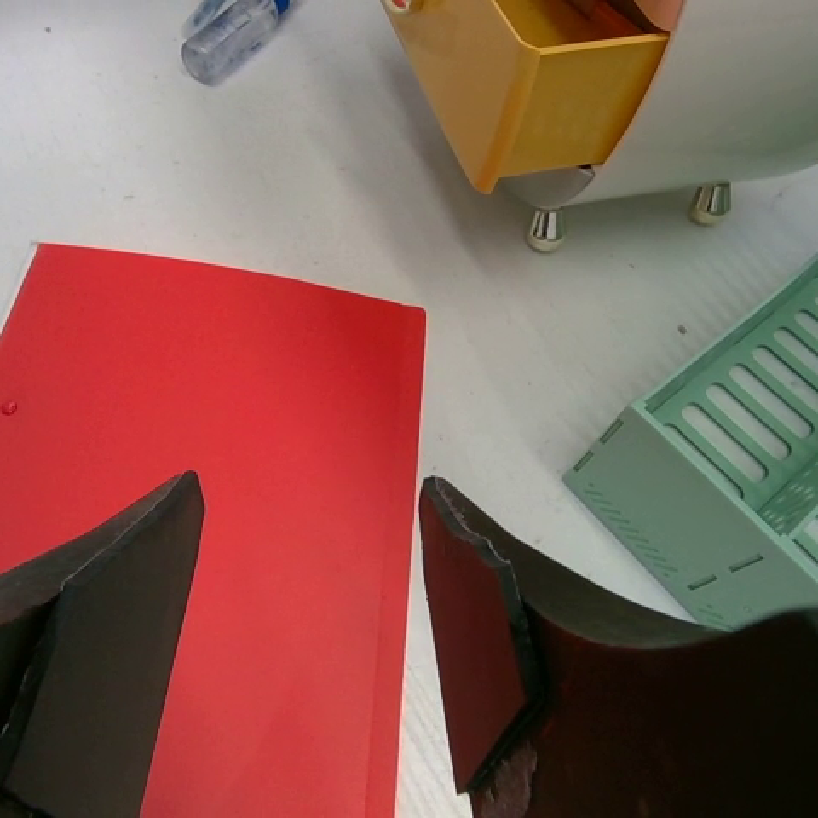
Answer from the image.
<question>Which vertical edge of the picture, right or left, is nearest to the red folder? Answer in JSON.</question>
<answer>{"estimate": "left"}</answer>
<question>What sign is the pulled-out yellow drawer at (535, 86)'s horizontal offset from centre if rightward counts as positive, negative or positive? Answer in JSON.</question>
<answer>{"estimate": "positive"}</answer>
